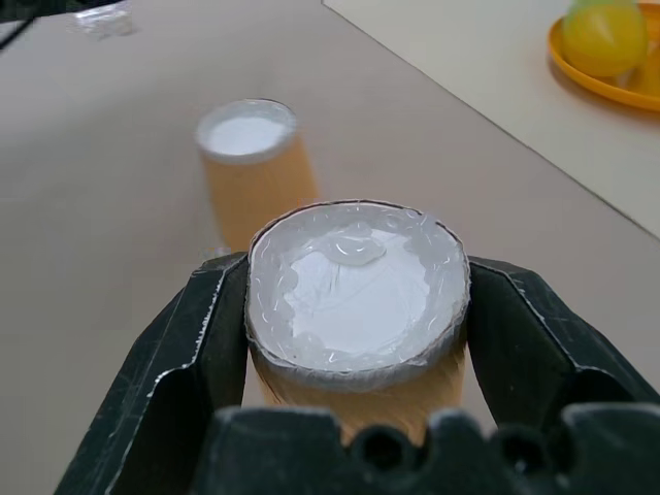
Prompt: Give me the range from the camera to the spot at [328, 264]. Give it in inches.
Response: 3.9in

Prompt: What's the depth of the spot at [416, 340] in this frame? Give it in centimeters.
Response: 7.9cm

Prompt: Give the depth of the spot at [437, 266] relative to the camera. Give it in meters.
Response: 0.094m

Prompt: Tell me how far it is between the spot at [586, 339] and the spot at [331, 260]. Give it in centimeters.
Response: 5.5cm

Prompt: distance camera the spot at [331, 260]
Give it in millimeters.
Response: 100mm

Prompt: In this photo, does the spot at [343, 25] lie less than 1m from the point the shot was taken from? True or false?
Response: True

